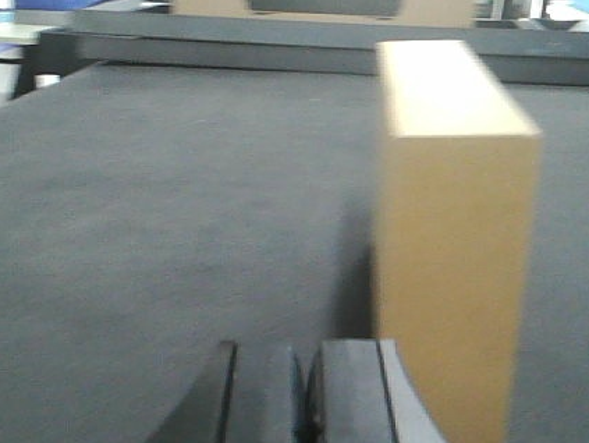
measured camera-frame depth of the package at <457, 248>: 27 cm
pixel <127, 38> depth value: 104 cm
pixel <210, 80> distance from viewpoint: 99 cm
